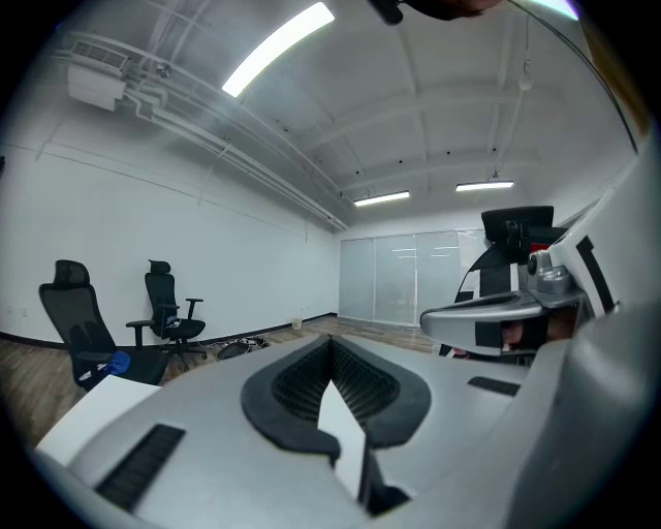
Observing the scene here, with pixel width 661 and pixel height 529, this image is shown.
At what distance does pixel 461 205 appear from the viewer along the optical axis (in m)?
3.433

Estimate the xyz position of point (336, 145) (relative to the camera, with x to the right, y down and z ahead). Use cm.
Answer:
(15.9, -252.3, 291.2)

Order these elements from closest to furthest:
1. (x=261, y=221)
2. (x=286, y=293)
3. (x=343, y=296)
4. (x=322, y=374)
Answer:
1. (x=322, y=374)
2. (x=261, y=221)
3. (x=286, y=293)
4. (x=343, y=296)

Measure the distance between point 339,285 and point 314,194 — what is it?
2.905m

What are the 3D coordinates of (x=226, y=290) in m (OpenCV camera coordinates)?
(-1.639, 0.474, 2.220)

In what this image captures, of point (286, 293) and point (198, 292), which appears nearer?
point (198, 292)

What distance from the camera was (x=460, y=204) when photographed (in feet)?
11.314

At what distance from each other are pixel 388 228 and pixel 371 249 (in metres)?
0.816

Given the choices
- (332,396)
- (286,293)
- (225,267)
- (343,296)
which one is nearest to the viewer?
(332,396)

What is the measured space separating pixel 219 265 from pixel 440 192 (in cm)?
563.7

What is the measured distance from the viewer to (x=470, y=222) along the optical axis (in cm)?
325.8

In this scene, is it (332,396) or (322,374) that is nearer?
(322,374)

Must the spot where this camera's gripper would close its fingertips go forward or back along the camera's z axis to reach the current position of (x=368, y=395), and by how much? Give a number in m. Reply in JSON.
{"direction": "back", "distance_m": 0.044}

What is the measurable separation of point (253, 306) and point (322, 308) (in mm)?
2379

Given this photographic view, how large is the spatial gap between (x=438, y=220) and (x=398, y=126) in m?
2.678

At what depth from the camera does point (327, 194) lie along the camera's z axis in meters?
4.292

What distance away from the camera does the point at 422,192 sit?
4.046m

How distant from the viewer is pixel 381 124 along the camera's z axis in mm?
2283

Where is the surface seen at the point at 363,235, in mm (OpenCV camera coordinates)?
(1086, -840, 4837)

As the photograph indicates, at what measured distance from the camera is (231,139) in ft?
6.324

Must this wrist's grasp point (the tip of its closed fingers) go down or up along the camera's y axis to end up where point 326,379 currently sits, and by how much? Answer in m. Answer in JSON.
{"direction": "down", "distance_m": 0.032}

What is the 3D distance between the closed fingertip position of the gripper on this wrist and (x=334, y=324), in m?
4.103

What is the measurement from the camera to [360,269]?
466.3cm

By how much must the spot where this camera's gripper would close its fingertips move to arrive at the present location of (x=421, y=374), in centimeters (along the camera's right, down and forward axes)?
(3.2, -0.4, -5.7)

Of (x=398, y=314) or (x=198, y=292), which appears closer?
(x=198, y=292)

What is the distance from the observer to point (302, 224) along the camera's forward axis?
3.918 metres

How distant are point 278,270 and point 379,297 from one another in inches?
111.05
